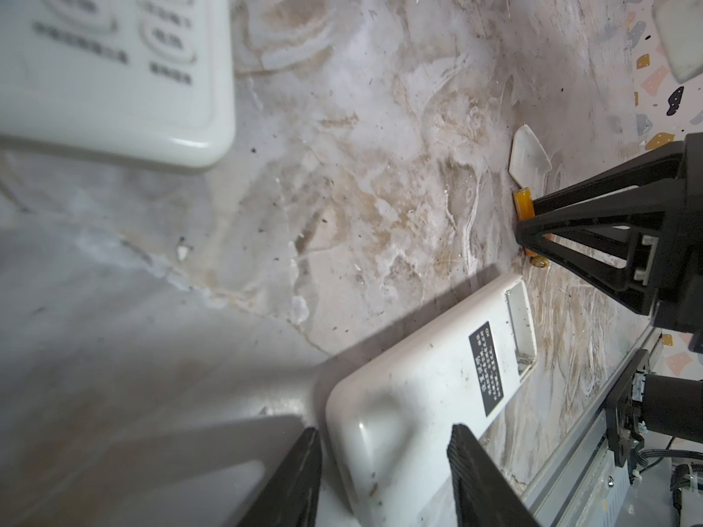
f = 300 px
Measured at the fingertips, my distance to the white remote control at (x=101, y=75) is 11 cm.
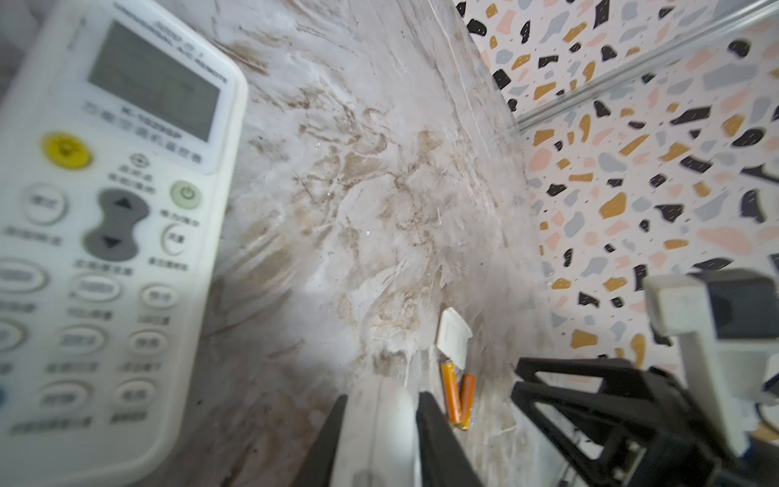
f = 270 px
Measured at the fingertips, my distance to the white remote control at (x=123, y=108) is 12 cm.
